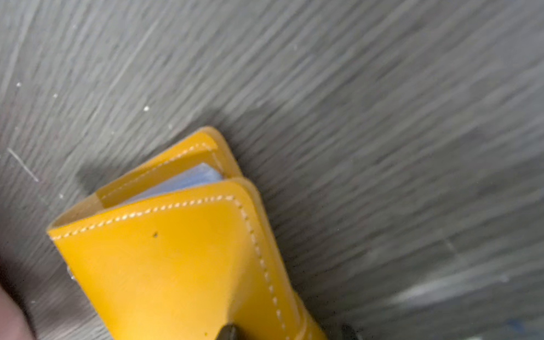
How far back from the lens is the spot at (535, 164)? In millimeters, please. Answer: About 61 millimetres.
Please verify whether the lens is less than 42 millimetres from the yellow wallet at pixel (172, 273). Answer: No.
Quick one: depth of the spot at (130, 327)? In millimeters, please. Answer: About 119 millimetres.
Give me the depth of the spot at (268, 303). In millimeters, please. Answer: About 82 millimetres.
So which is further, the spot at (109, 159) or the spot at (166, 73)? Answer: The spot at (109, 159).
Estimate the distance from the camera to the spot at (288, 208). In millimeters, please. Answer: About 92 millimetres.
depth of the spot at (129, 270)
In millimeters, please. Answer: About 105 millimetres.
